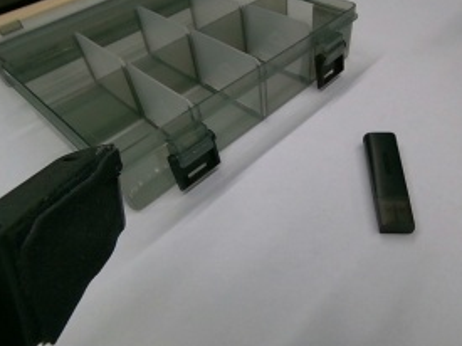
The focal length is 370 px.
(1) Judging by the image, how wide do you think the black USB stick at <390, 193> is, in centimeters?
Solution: Close to 1.6 cm.
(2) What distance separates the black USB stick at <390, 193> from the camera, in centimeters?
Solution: Its depth is about 17.9 cm.
